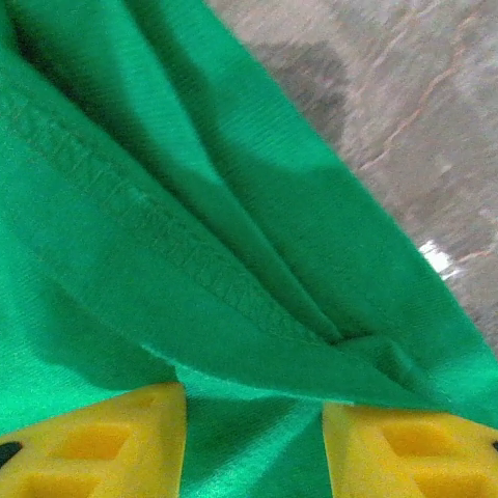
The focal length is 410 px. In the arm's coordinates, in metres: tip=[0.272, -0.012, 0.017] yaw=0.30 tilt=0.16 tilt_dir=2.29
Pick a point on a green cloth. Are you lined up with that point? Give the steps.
Green cloth: at (138, 222)
Going straight down, the gripper lands at: (255, 398)
Error right in the picture: about -0.022 m
Error up in the picture: about 0.043 m
Picture right, in the arm's axes = (cos(yaw), sin(yaw)) = (cos(0.30), sin(0.30)) = (0.955, 0.296)
Picture up, in the arm's axes = (-sin(yaw), cos(yaw)) = (-0.296, 0.955)
Move = error right * picture right + error up * picture up = -0.022 * (0.955, 0.296) + 0.043 * (-0.296, 0.955) = (-0.034, 0.035) m
Target = tip + move = (0.272, -0.012) + (-0.034, 0.035) = (0.238, 0.023) m
Distance to move = sqrt((-0.034)^2 + 0.035^2) = 0.049 m
Lined up (within 0.02 m)? 0.049 >= 0.02, so no
